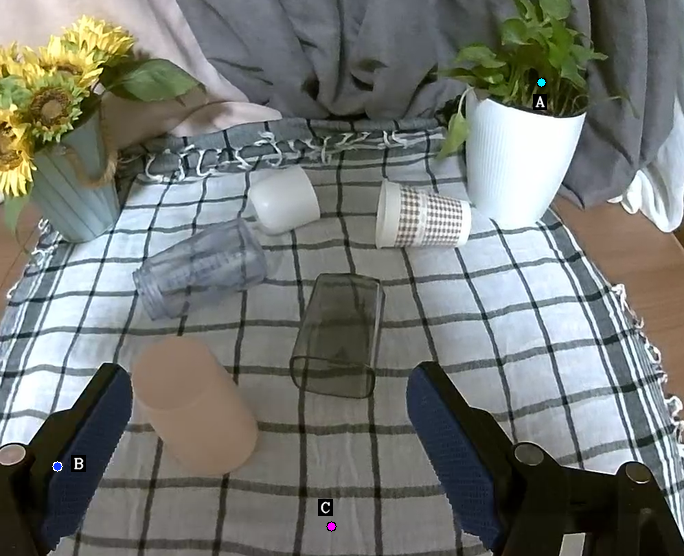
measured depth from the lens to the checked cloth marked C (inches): 10.8
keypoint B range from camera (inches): 2.5
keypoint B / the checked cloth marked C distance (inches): 10.2
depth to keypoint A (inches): 15.5
